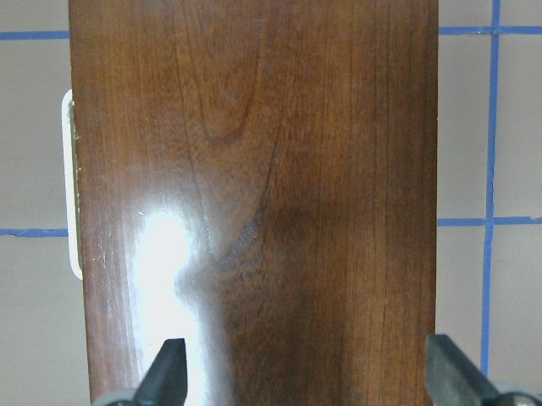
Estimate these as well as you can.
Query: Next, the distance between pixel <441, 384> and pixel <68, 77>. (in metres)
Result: 0.51 m
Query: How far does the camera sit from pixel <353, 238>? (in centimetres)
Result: 29 cm
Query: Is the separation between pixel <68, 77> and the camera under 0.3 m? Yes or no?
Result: no
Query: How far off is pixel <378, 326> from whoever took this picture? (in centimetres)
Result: 29 cm
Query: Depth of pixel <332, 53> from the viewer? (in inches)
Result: 11 in
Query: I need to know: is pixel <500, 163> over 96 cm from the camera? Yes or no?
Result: no
